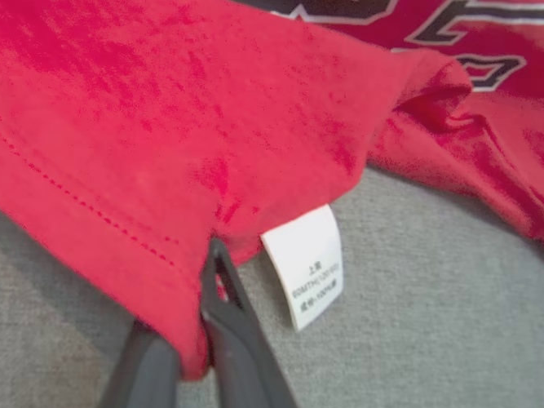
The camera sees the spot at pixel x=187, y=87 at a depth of 12.5 centimeters.
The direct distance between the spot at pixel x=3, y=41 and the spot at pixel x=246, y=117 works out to 7.7 centimeters.
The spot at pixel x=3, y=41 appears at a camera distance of 10.4 centimeters.
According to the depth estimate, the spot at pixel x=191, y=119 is 12.4 centimeters from the camera.
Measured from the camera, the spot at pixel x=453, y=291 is 15.5 centimeters away.
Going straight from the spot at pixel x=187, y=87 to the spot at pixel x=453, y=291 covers 11.7 centimeters.
